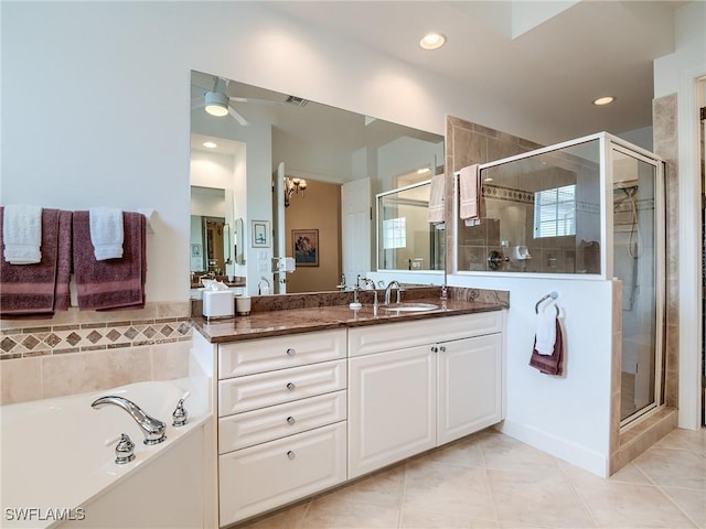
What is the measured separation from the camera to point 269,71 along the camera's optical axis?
204cm

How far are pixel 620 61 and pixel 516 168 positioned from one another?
1062mm

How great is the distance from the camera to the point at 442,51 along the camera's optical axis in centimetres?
244

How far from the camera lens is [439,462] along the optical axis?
201 cm

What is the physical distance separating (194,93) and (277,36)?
2.09ft

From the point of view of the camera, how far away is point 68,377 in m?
1.55

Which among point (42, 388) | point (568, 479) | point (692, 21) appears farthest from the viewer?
point (692, 21)

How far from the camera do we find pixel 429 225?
9.11 ft

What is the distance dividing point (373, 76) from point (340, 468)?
2442 mm

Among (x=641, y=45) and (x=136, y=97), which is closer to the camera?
(x=136, y=97)

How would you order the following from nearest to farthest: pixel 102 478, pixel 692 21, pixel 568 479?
1. pixel 102 478
2. pixel 568 479
3. pixel 692 21

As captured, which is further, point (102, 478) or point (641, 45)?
point (641, 45)

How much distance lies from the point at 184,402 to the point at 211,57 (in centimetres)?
176

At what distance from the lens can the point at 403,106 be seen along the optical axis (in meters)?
2.57

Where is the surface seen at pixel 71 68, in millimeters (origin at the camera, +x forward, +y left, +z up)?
(1562, 1275, 886)

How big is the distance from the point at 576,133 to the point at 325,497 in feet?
14.2

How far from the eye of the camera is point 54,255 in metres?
1.46

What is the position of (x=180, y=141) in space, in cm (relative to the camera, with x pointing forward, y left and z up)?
(177, 89, 63)

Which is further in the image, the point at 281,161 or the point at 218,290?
the point at 281,161

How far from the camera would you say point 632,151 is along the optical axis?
2.16 m

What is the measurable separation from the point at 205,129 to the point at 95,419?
4.86 ft

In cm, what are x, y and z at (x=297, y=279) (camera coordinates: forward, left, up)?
(217, 35, -9)

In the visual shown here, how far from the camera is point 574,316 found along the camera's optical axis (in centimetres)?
198
